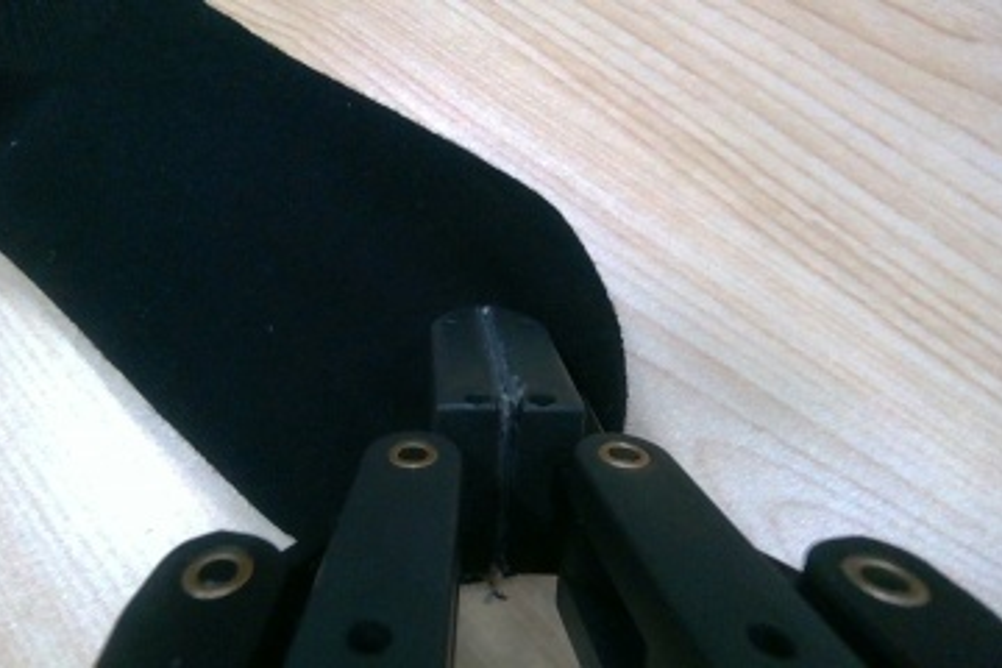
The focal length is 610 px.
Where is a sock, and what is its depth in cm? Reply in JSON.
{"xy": [251, 229], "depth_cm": 11.4}
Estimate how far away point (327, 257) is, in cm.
10.9
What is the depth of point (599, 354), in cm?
9.6
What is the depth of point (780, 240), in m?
0.126
